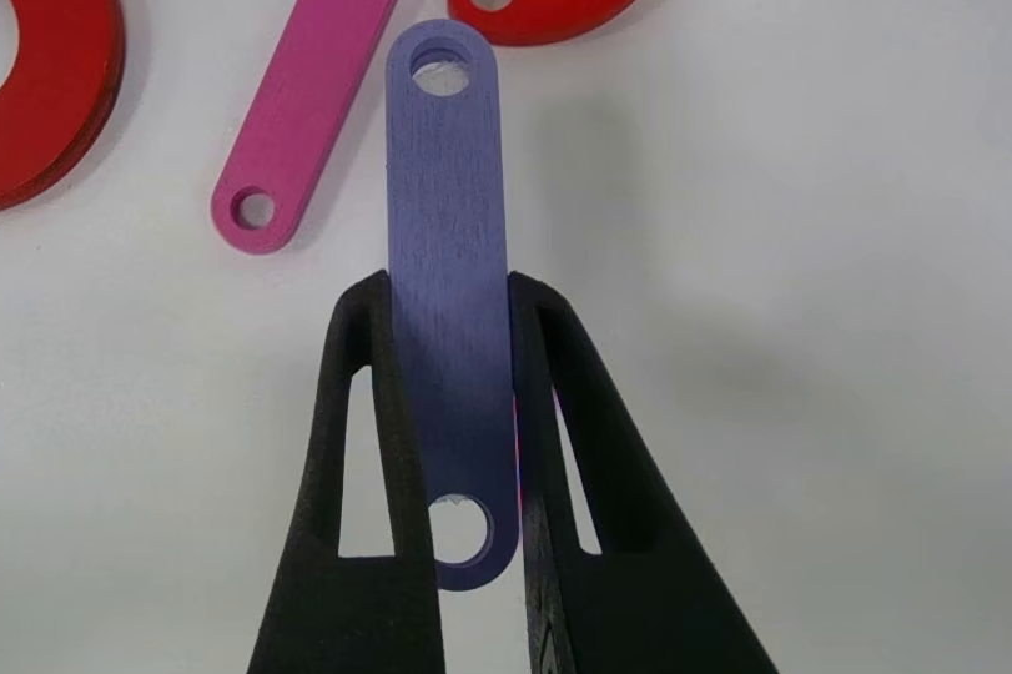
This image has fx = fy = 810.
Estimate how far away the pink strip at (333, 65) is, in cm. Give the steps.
Real size ≈ 2.0 cm
Edges: (279, 42), (363, 79)
Apparent size = sqrt((363 - 279)^2 + (79 - 42)^2) = 92 px
Distance = focal length * real size / apparent size = 810 * 2.0 / 92 = 17.6 cm
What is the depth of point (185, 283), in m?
0.171
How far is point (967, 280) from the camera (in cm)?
15.9
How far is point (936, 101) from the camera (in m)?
0.162
